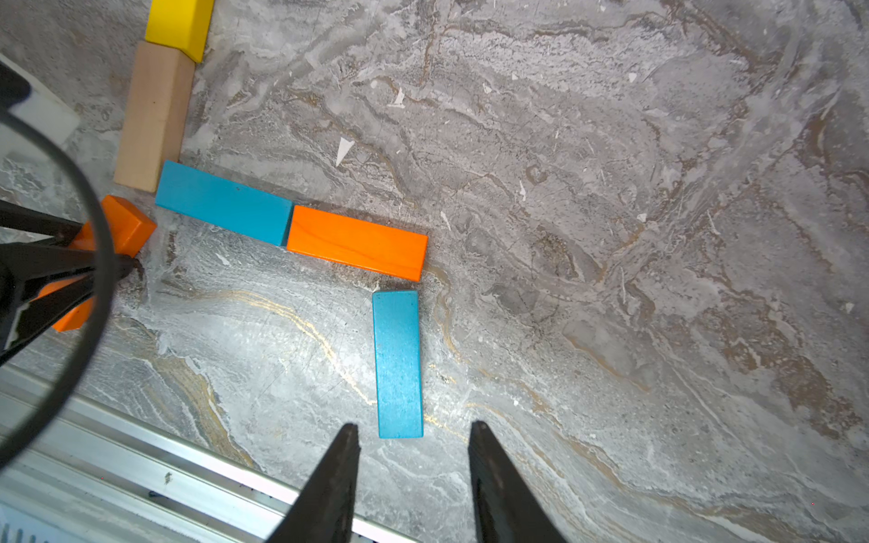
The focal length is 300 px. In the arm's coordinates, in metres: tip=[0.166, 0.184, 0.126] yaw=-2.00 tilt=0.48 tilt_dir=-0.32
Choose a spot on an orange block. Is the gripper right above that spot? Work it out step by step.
Orange block: pixel (330, 236)
Where the gripper would land: (428, 348)
Gap right in the picture ≈ -0.065 m
Gap up in the picture ≈ 0.072 m
Picture right, in the arm's axes = (cos(yaw), sin(yaw)) = (cos(-2.00), sin(-2.00)) = (-0.416, -0.909)
Picture up, in the arm's axes = (-sin(yaw), cos(yaw)) = (0.909, -0.416)
Move = gap right · picture right + gap up · picture up = -0.065 · (-0.416, -0.909) + 0.072 · (0.909, -0.416) = (0.092, 0.029) m
Goal = tip + move = (0.166, 0.184) + (0.092, 0.029) = (0.258, 0.213) m
Length of the move = √(0.092² + 0.029²) = 0.096 m
Lined up (within 0.02 m)? 0.096 ≥ 0.02, so no
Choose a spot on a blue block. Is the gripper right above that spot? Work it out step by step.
Blue block: pixel (194, 193)
Where the gripper would land: (428, 348)
Gap right in the picture ≈ -0.157 m
Gap up in the picture ≈ 0.098 m
Picture right, in the arm's axes = (cos(yaw), sin(yaw)) = (cos(-2.00), sin(-2.00)) = (-0.416, -0.909)
Picture up, in the arm's axes = (-sin(yaw), cos(yaw)) = (0.909, -0.416)
Move = gap right · picture right + gap up · picture up = -0.157 · (-0.416, -0.909) + 0.098 · (0.909, -0.416) = (0.154, 0.102) m
Goal = tip + move = (0.166, 0.184) + (0.154, 0.102) = (0.320, 0.286) m
Length of the move = √(0.154² + 0.102²) = 0.185 m
Lined up (within 0.02 m)? 0.185 ≥ 0.02, so no
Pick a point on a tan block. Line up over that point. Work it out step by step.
Tan block: pixel (161, 83)
Where the gripper would land: (428, 348)
Gap right in the picture ≈ -0.180 m
Gap up in the picture ≈ 0.167 m
Picture right, in the arm's axes = (cos(yaw), sin(yaw)) = (cos(-2.00), sin(-2.00)) = (-0.416, -0.909)
Picture up, in the arm's axes = (-sin(yaw), cos(yaw)) = (0.909, -0.416)
Move = gap right · picture right + gap up · picture up = -0.180 · (-0.416, -0.909) + 0.167 · (0.909, -0.416) = (0.227, 0.094) m
Goal = tip + move = (0.166, 0.184) + (0.227, 0.094) = (0.393, 0.278) m
Length of the move = √(0.227² + 0.094²) = 0.246 m
Lined up to begin with (within 0.02 m)? 0.246 ≥ 0.02, so no
